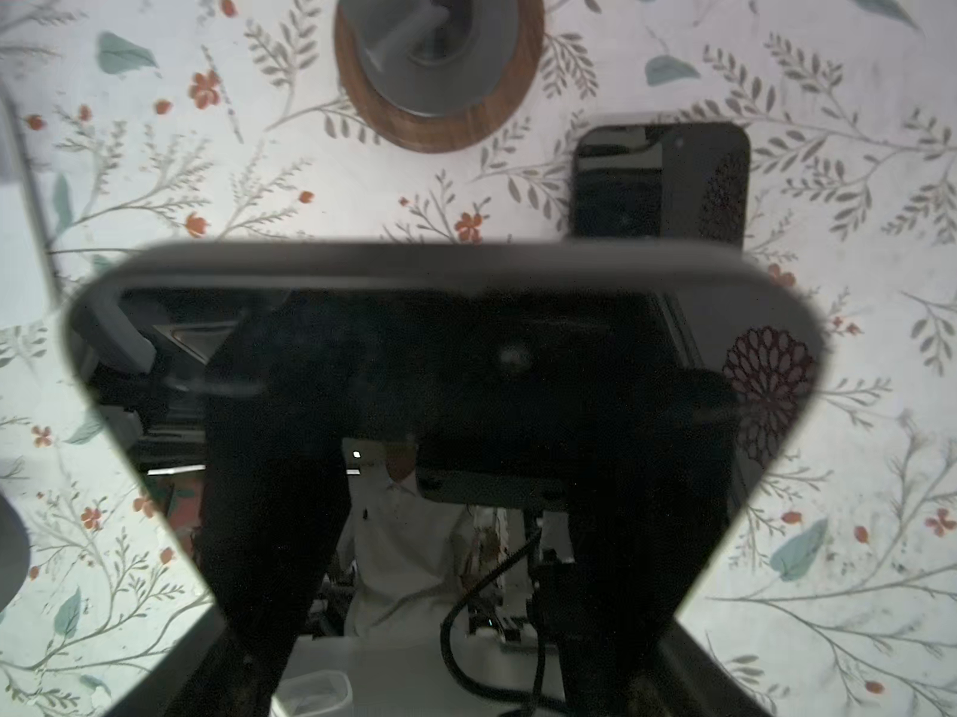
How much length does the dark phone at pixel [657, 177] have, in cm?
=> 7.1 cm
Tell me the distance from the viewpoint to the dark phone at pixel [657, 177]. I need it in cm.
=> 17.0 cm
